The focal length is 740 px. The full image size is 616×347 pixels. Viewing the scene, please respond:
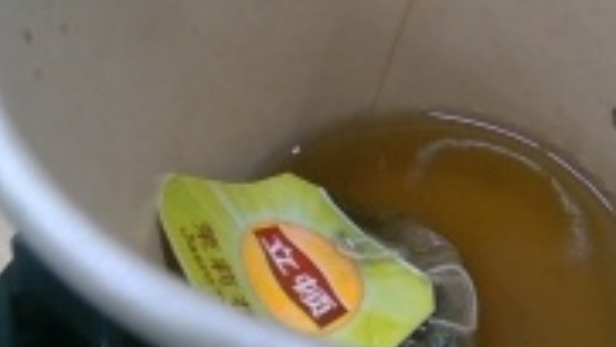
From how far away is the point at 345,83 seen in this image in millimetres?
157

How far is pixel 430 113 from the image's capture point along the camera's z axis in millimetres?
162

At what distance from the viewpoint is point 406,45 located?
0.151 metres

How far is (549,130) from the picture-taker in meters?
0.149

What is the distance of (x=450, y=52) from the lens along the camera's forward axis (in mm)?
151

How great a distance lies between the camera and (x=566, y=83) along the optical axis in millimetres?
137

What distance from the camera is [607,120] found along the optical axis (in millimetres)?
133

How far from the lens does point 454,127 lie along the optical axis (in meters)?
0.160

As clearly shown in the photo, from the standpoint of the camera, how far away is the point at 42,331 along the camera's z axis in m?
0.073

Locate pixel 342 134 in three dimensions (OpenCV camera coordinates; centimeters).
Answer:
(0.8, -0.9, 16.2)
